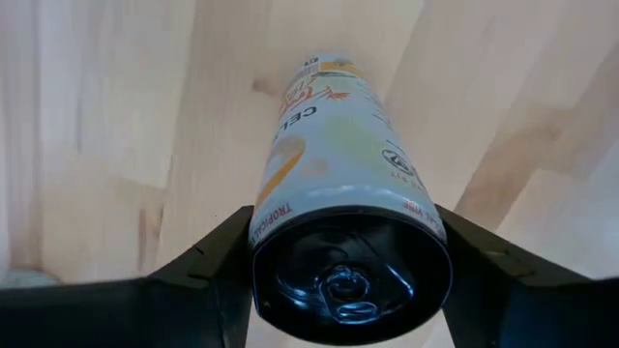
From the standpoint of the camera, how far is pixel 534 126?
0.242 meters

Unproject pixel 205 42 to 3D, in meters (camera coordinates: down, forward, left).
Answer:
(-0.089, 0.210, 0.069)

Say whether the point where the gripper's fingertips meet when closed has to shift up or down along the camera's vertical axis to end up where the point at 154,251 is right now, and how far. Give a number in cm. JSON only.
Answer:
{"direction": "down", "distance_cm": 4.9}

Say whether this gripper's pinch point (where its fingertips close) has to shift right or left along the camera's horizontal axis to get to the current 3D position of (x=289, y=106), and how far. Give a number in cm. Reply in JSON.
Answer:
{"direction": "left", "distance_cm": 1.9}

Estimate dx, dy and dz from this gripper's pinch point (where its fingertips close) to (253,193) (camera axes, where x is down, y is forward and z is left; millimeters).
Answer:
(-3, 146, 54)

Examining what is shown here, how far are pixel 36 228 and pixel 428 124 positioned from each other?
1.084ft

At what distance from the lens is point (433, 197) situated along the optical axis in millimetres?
263

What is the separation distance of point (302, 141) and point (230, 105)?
0.143 metres

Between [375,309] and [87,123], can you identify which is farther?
[87,123]

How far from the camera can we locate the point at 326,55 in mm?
200

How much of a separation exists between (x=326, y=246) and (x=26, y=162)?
0.896ft

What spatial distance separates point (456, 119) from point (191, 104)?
7.73 inches

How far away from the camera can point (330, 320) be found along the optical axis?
0.088 metres

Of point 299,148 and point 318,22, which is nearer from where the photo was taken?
point 299,148

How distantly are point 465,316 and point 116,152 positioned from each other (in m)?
0.249

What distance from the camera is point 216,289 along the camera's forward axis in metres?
0.067

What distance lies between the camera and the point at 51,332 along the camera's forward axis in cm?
3.6

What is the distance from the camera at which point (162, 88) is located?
0.724ft

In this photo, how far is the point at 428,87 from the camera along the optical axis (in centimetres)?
22.7

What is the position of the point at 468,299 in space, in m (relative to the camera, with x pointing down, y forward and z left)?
(0.031, 0.079, -0.040)

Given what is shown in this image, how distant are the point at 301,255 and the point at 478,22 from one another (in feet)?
0.707

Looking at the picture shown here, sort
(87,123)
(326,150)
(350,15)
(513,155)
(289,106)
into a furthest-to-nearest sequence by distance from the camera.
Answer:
(513,155) > (87,123) > (350,15) > (289,106) > (326,150)

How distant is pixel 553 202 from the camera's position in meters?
0.269

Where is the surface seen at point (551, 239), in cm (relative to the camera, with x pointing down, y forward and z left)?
(5.9, 28.5, -22.3)

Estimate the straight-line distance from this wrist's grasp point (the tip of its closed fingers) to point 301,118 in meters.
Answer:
0.042

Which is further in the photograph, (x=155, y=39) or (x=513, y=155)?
(x=513, y=155)

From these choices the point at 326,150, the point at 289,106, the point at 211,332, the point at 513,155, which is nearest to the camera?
the point at 211,332
